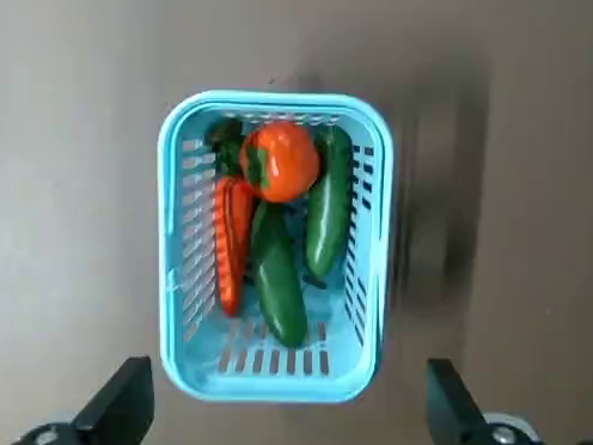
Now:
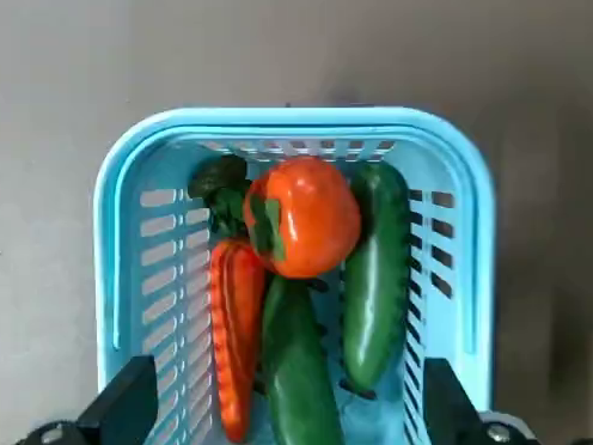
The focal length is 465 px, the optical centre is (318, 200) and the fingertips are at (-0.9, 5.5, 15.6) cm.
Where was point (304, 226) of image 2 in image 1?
[282, 167]
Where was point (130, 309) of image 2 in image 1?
[177, 212]
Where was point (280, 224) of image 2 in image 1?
[267, 165]
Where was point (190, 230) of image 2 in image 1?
[206, 167]
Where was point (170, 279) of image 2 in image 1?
[194, 199]
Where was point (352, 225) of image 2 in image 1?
[313, 167]
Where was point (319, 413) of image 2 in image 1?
[290, 288]
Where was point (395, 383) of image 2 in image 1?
[339, 277]
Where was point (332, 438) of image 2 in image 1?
[298, 304]
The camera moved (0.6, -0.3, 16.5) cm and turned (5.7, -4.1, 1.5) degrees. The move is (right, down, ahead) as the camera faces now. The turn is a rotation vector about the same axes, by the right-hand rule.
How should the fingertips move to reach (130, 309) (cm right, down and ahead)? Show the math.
In image 1: (177, 212)
Lens distortion: small
With the camera's turn undone = (177, 212) rotated by (-5.7, 4.1, -1.5) degrees = (213, 261)
Shift in x = 213 − 130 = 83 px
Pixels from centre = 213 − 318 = -105 px
Depth = (focal length × move right − pixels from centre × move ahead) ÷ shift = (465 × 0.6 − (-105) × 16.5) ÷ 83 = (279 − (-1732.5)) ÷ 83 = 2011.5 ÷ 83 = 24.2 cm
Right of the camera = (x − centre x) × depth ÷ focal length = (130 − 318) × 24.2 ÷ 465 = -9.8 cm
Down from the camera = (y − centre y) × depth ÷ focal length = (309 − 200) × 24.2 ÷ 465 = 5.7 cm
Offset = (right, down, depth) − fingertips = (-9.8, 5.7, 24.2) − (-0.9, 5.5, 15.6) = (-8.9, 0.2, 8.6) cm
Between the fingers? no
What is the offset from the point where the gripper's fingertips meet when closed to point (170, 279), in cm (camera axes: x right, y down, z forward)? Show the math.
In image 1: (194, 199)
Lens distortion: small
With the camera's turn undone = (194, 199) rotated by (-5.7, 4.1, -1.5) degrees = (229, 248)
Shift in x = 229 − 170 = 59 px
Pixels from centre = 229 − 318 = -89 px
Depth = (focal length × move right − pixels from centre × move ahead) ÷ shift = (465 × 0.6 − (-89) × 16.5) ÷ 59 = (279 − (-1468.5)) ÷ 59 = 1747.5 ÷ 59 = 29.6 cm
Right of the camera = (x − centre x) × depth ÷ focal length = (170 − 318) × 29.6 ÷ 465 = -9.4 cm
Down from the camera = (y − centre y) × depth ÷ focal length = (279 − 200) × 29.6 ÷ 465 = 5.0 cm
Offset = (right, down, depth) − fingertips = (-9.4, 5.0, 29.6) − (-0.9, 5.5, 15.6) = (-8.5, -0.5, 14.0) cm
Between the fingers? no
